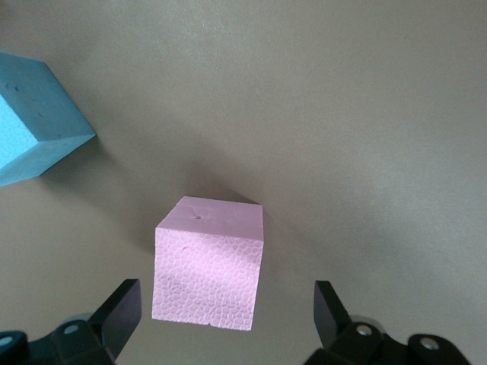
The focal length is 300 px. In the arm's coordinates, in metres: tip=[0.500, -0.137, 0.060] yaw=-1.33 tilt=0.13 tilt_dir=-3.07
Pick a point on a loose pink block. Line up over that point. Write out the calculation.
Loose pink block: pixel (209, 266)
Spot straight below the gripper: (228, 290)
Offset right in the image: about -0.010 m
Offset up in the image: about 0.016 m
Image right, in the arm's axes = (cos(yaw), sin(yaw)) = (cos(-1.33), sin(-1.33)) = (0.238, -0.971)
Image up, in the arm's axes = (-sin(yaw), cos(yaw)) = (0.971, 0.238)
Move = offset right * image right + offset up * image up = -0.010 * (0.238, -0.971) + 0.016 * (0.971, 0.238) = (0.013, 0.014) m
Target = tip + move = (0.500, -0.137) + (0.013, 0.014) = (0.513, -0.123) m
Distance to move = sqrt(0.013^2 + 0.014^2) = 0.019 m
Lined up already (within 0.02 m)? 0.019 < 0.02, so yes
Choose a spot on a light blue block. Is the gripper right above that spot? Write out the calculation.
Light blue block: pixel (30, 122)
Spot straight below the gripper: (228, 290)
Offset right in the image: about -0.105 m
Offset up in the image: about 0.098 m
Image right, in the arm's axes = (cos(yaw), sin(yaw)) = (cos(-1.33), sin(-1.33)) = (0.238, -0.971)
Image up, in the arm's axes = (-sin(yaw), cos(yaw)) = (0.971, 0.238)
Move = offset right * image right + offset up * image up = -0.105 * (0.238, -0.971) + 0.098 * (0.971, 0.238) = (0.070, 0.125) m
Target = tip + move = (0.500, -0.137) + (0.070, 0.125) = (0.570, -0.012) m
Distance to move = sqrt(0.070^2 + 0.125^2) = 0.143 m
Lined up (within 0.02 m)? 0.143 >= 0.02, so no
